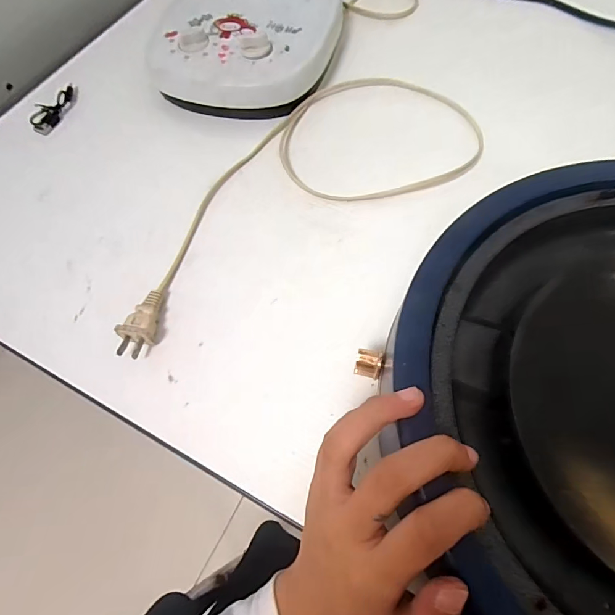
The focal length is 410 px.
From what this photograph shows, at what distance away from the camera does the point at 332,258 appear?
1.109 feet

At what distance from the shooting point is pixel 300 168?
0.380 m

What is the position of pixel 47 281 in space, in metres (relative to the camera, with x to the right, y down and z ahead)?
(-0.216, -0.022, 0.337)

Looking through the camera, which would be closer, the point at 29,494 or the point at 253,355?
the point at 253,355

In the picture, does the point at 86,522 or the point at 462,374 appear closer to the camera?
the point at 462,374

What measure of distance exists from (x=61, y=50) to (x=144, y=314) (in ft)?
1.660

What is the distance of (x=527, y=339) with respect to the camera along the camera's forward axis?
219 mm

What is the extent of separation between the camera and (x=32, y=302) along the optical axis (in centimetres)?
33.2

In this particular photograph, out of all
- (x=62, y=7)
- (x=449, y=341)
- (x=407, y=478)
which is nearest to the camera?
(x=407, y=478)

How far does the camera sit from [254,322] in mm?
311

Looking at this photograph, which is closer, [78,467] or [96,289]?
[96,289]

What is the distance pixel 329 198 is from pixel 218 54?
0.181 m

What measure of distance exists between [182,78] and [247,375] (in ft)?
0.975

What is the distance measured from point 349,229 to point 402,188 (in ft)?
0.219

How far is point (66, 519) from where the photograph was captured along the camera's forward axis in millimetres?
1519

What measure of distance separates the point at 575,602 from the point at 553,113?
440mm

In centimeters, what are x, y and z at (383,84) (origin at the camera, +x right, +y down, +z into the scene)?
(7.9, -23.3, 42.2)

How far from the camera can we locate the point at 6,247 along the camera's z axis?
0.359 m

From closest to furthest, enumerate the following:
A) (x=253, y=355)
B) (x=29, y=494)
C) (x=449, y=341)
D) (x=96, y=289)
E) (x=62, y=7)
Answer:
(x=449, y=341)
(x=253, y=355)
(x=96, y=289)
(x=62, y=7)
(x=29, y=494)

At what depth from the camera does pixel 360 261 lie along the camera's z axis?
334mm

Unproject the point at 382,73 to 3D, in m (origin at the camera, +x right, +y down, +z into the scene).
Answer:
(0.086, -0.269, 0.466)

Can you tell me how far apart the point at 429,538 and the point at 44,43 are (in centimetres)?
71.0

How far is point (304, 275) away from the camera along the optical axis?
33.2 centimetres
